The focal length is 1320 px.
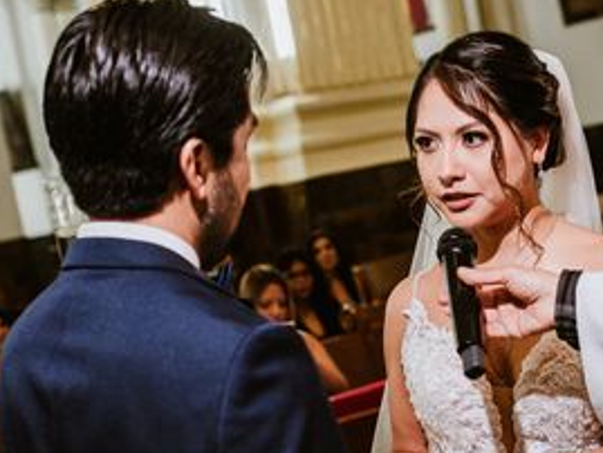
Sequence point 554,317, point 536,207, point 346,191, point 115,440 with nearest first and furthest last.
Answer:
point 115,440, point 554,317, point 536,207, point 346,191

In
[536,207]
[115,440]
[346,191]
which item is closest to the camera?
[115,440]

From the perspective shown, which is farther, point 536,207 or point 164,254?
point 536,207

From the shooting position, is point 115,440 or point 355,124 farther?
point 355,124

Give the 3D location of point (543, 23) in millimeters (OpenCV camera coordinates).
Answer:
(2462, -2055, 13461)

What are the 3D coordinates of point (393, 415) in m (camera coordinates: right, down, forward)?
(0.21, 0.44, 3.00)

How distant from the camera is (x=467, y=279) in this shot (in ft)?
8.15

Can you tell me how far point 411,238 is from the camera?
331 inches

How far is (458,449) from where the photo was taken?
2.82 meters

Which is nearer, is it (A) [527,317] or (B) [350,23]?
(A) [527,317]

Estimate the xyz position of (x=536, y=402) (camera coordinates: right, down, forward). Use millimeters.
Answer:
(497, 371, 2740)

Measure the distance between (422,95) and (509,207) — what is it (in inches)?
12.6

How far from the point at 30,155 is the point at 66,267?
17565 millimetres

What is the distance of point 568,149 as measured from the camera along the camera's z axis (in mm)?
3075

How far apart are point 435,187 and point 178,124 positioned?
1.10 meters

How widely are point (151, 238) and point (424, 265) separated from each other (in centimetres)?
151

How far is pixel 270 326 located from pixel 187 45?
44cm

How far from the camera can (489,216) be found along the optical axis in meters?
2.83

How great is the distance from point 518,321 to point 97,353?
105 cm

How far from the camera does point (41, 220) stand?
19124 mm

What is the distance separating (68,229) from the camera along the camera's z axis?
8.64 metres

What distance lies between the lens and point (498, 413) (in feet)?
9.24

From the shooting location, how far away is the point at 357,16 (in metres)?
8.49
